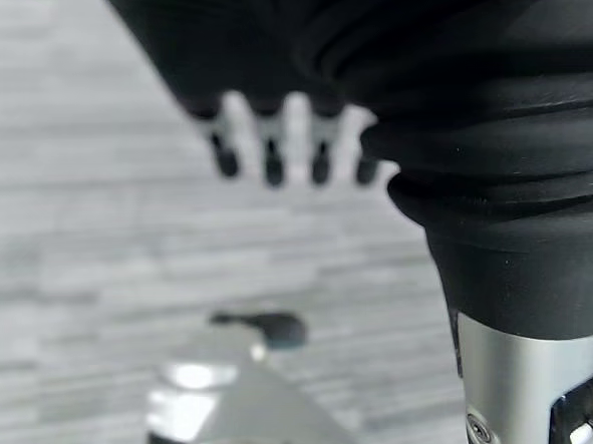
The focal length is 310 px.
Which is farther out, the spot at pixel [273, 224] or the spot at pixel [239, 437]?
the spot at pixel [273, 224]
what is distance of the spot at pixel [228, 251] to the camera
671 mm
how far away is the spot at pixel [571, 0] from the camera in this shot
89 mm
how far apart the spot at pixel [571, 0] and the spot at pixel [19, 354]
837 mm
